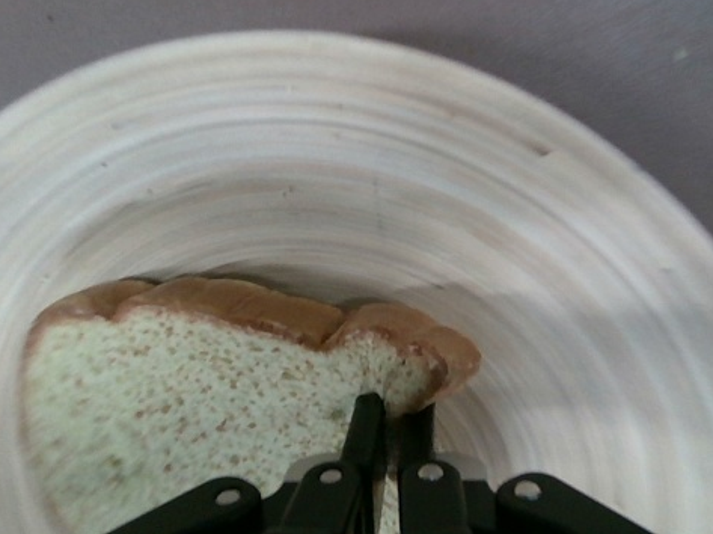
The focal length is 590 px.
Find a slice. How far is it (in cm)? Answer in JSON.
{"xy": [187, 386], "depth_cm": 16.6}
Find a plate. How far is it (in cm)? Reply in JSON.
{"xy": [581, 243], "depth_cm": 16.5}
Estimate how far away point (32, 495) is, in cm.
19.3
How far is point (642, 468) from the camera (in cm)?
17.4
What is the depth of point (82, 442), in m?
0.176
